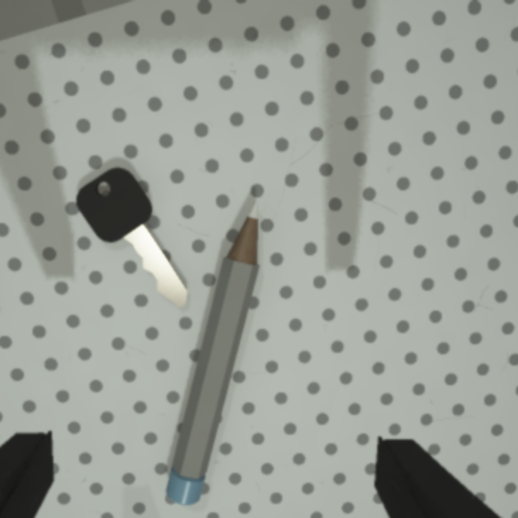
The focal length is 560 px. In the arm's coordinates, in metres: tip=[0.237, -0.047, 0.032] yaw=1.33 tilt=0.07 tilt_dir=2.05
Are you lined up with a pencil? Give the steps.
Pencil: at (215, 364)
Going straight down, the gripper lands at: (208, 391)
Error right in the image ≈ 0.002 m
Error up in the image ≈ 0.008 m
Image right, in the arm's axes = (cos(yaw), sin(yaw)) = (cos(1.33), sin(1.33)) = (0.238, 0.971)
Image up, in the arm's axes = (-sin(yaw), cos(yaw)) = (-0.971, 0.238)
Move = error right × image right + error up × image up = 0.002 × (0.238, 0.971) + 0.008 × (-0.971, 0.238) = (-0.007, 0.004) m
New position = tip + move = (0.237, -0.047) + (-0.007, 0.004) = (0.230, -0.043) m
Distance to move = √((-0.007)² + 0.004²) = 0.008 m
Lined up (within 0.02 m)? 0.008 < 0.02, so yes
